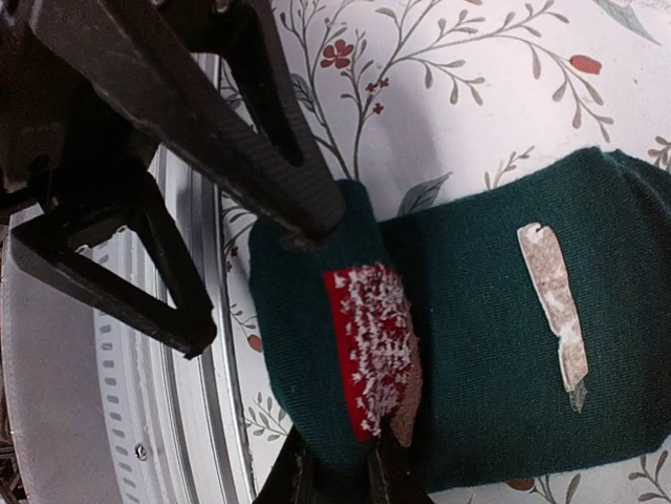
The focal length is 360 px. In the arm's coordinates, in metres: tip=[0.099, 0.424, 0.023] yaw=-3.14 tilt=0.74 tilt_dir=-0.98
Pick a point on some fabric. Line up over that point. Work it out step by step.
Fabric: at (495, 393)
Spot straight below the gripper: (342, 432)
Gap right in the picture ≈ 0.042 m
Gap up in the picture ≈ 0.011 m
Picture right, in the arm's axes = (cos(yaw), sin(yaw)) = (cos(-3.14), sin(-3.14)) = (-1.000, -0.002)
Picture up, in the arm's axes = (-sin(yaw), cos(yaw)) = (0.002, -1.000)
Move = gap right × picture right + gap up × picture up = 0.042 × (-1.000, -0.002) + 0.011 × (0.002, -1.000) = (-0.042, -0.011) m
Target = tip + move = (0.099, 0.424) + (-0.042, -0.011) = (0.057, 0.413) m
Distance to move = √((-0.042)² + (-0.011)²) = 0.043 m
Already lined up (within 0.02 m)? 0.043 ≥ 0.02, so no
